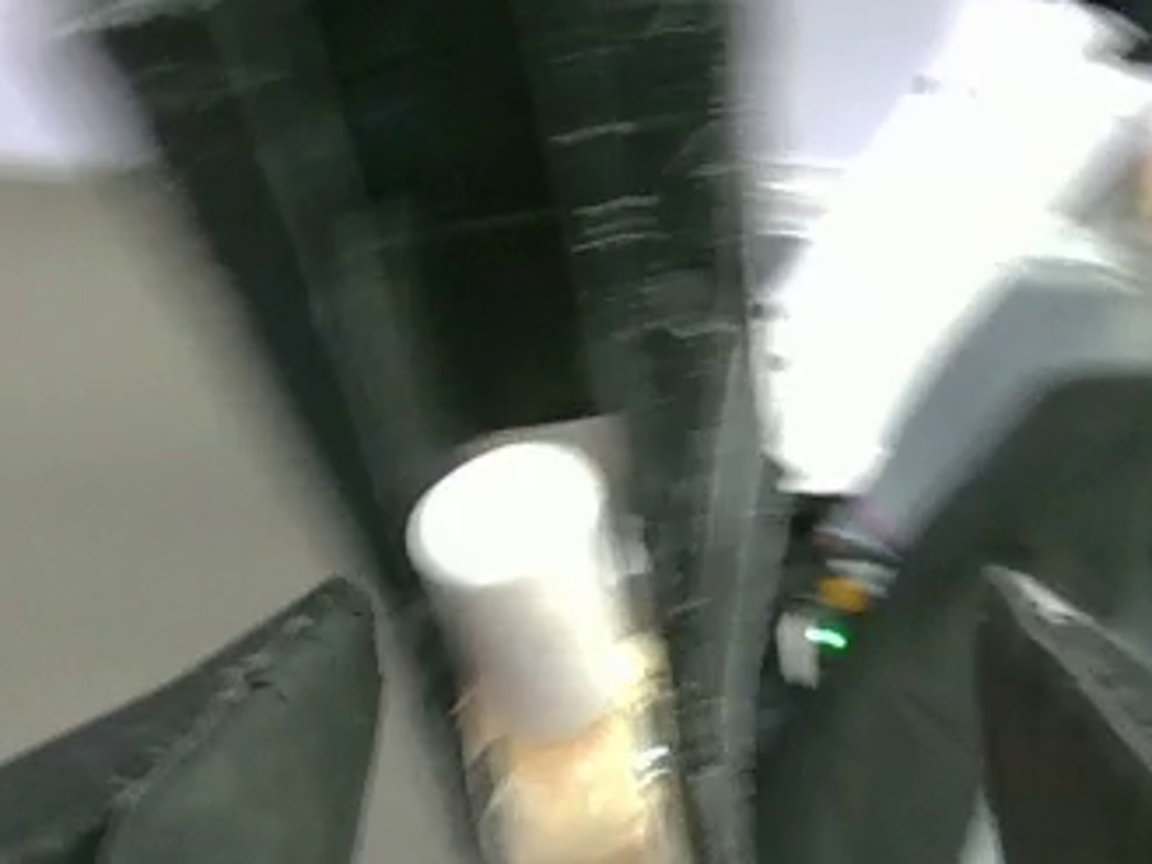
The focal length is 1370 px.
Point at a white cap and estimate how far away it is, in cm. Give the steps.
Pixel: (509, 536)
Endpoints: (439, 605), (613, 578)
Apparent span = √((613 − 439)² + (605 − 578)²) = 176 px
True span ≈ 1.8 cm
Depth = focal length × true span ÷ apparent span = 1370 × 1.8 ÷ 176 = 14.0 cm
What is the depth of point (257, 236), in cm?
14.7
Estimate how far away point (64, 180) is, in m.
0.764
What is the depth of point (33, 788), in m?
0.090
